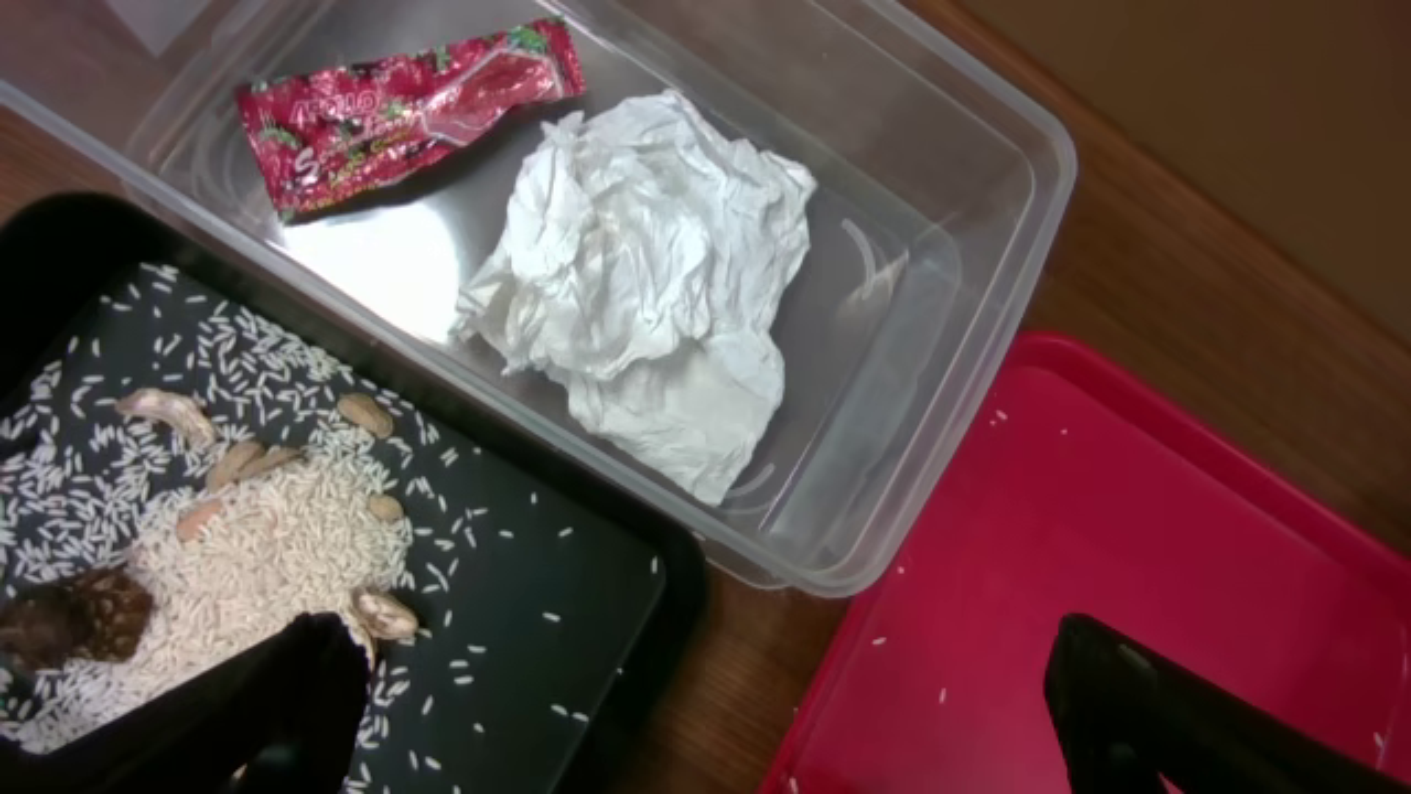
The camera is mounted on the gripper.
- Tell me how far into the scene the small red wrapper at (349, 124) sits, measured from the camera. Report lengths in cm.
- approximately 28.8 centimeters
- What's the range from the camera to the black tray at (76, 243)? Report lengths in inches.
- approximately 10.1 inches
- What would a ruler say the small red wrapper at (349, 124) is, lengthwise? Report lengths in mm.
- approximately 134 millimeters
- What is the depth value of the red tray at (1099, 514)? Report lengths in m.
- approximately 0.340 meters
